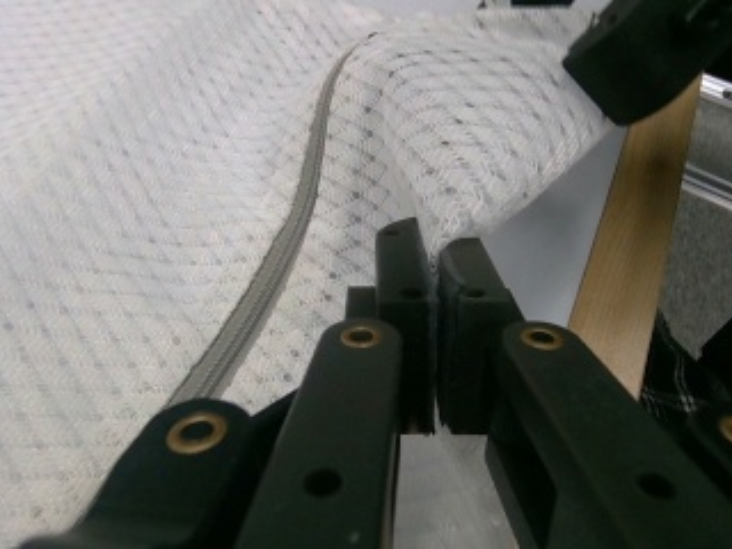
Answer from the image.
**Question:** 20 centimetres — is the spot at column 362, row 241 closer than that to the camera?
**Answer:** yes

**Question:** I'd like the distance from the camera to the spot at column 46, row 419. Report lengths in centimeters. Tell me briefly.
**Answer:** Close to 12.0 centimetres.

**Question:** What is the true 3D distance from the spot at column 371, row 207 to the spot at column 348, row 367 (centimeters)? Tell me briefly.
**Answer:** roughly 8.2 centimetres

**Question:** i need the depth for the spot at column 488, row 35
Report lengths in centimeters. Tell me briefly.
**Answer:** Somewhere near 15.3 centimetres.

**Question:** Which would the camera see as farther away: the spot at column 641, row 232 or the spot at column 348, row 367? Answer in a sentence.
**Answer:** The spot at column 641, row 232 is the more distant one.

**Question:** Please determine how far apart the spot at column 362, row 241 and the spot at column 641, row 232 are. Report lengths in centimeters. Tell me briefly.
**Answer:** Roughly 12.4 centimetres.

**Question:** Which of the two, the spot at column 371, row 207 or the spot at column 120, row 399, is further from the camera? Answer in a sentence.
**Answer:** I'd go with the spot at column 371, row 207.

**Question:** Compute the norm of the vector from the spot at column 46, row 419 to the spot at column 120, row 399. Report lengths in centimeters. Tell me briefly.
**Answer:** 2.1 centimetres

